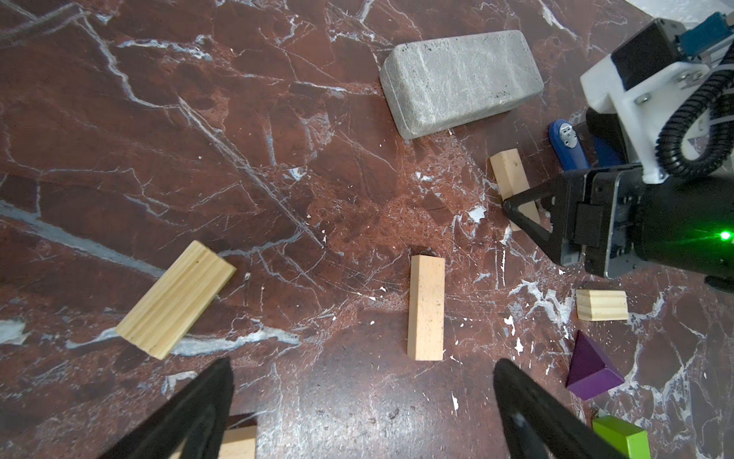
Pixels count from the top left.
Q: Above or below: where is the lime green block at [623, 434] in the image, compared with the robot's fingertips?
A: below
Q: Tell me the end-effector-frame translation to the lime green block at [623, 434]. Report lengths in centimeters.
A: 24.1 centimeters right, 17.8 centimeters down and 6.9 centimeters forward
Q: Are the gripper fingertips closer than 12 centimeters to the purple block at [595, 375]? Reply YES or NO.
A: NO
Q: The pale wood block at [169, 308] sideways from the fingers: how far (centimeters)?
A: 11.4 centimeters left
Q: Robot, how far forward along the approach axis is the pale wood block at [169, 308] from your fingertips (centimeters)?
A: 5.6 centimeters
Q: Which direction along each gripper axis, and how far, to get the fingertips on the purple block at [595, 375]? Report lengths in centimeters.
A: 22.0 centimeters right, 13.8 centimeters down and 9.6 centimeters forward
